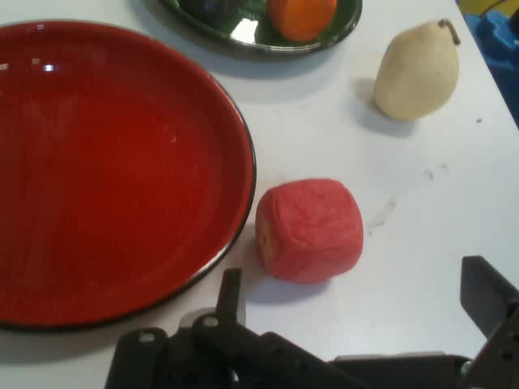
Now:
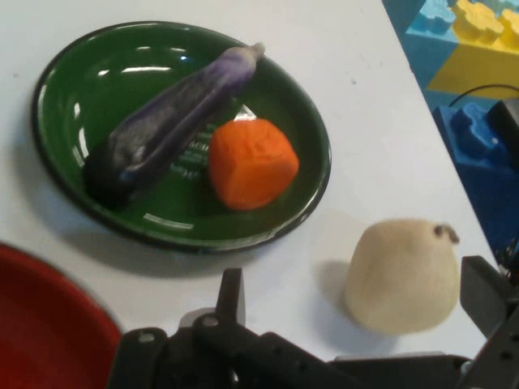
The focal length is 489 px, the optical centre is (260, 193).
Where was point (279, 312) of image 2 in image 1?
[324, 105]
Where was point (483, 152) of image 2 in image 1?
[506, 53]
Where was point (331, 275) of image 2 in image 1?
[363, 86]
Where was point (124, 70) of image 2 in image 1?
out of view
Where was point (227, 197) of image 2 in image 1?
[283, 25]
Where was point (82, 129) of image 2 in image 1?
out of view
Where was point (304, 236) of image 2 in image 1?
[342, 61]
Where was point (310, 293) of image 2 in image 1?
[348, 96]
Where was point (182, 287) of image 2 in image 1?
[254, 84]
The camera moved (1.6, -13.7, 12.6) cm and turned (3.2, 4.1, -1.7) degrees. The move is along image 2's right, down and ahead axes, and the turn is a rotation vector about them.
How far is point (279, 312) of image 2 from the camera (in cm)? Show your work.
In image 1: (324, 105)
Lens distortion: small
Corrected for the turn = (324, 105) rotated by (-3.2, -4.1, 1.7) degrees = (290, 135)
Parallax in y = 135 - 312 = -177 px
Pixels from centre = 135 - 193 = -58 px
Depth = (focal length · move down - pixels from centre · move ahead) / parallax = (489 · (-13.7) - (-58) · 12.6) / (-177) = (-6699.3 - (-730.8)) / (-177) = -5968.5 / (-177) = 33.7 cm
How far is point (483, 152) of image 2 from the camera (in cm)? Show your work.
In image 1: (506, 53)
Lens distortion: small
Corrected for the turn = (506, 53) rotated by (-3.2, -4.1, 1.7) degrees = (464, 93)
Parallax in y = 93 - 152 = -59 px
Pixels from centre = 93 - 193 = -100 px
Depth = (focal length · move down - pixels from centre · move ahead) / parallax = (489 · (-13.7) - (-100) · 12.6) / (-59) = (-6699.3 - (-1260)) / (-59) = -5439.3 / (-59) = 92.2 cm
